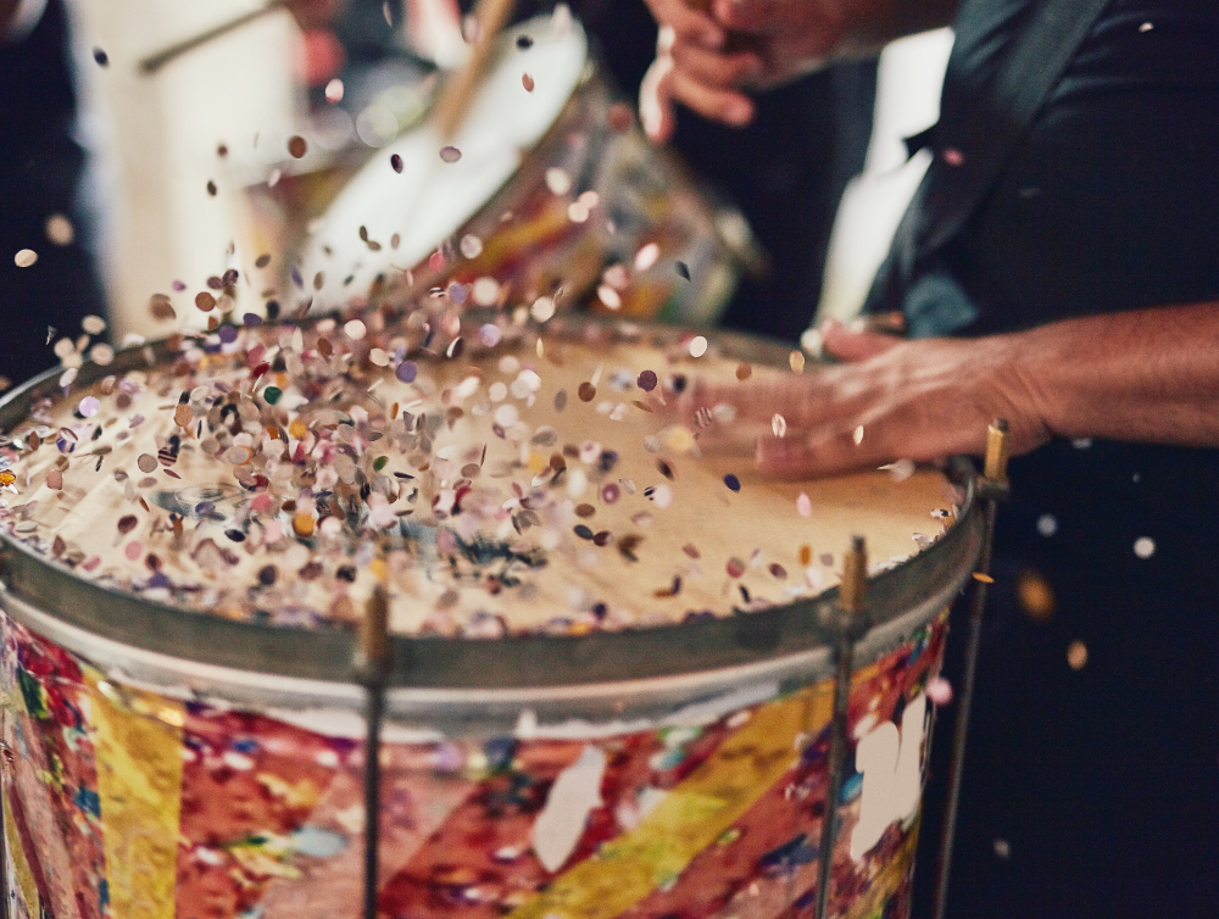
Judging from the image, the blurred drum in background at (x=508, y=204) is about 0.38 metres long.
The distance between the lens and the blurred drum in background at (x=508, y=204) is 1.22 metres.
